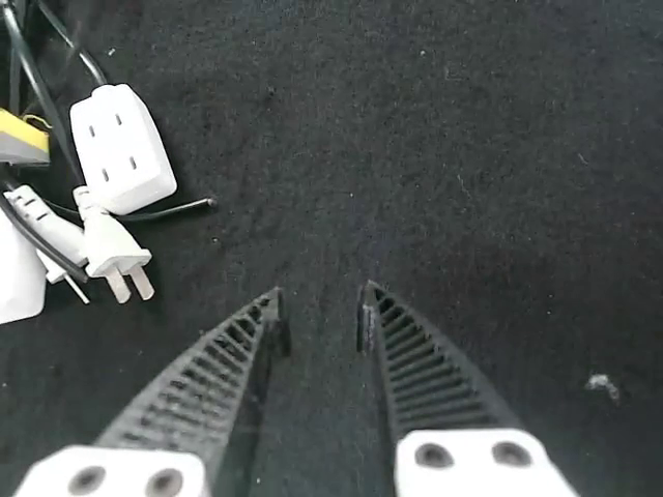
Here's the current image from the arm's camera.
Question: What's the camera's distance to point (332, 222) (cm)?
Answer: 19.0 cm

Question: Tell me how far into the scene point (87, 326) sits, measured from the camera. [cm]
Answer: 19.5 cm

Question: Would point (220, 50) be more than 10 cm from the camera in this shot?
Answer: yep

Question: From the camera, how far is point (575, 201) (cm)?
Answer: 17.8 cm

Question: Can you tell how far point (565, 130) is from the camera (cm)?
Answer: 18.5 cm

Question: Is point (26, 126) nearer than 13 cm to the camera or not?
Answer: nope

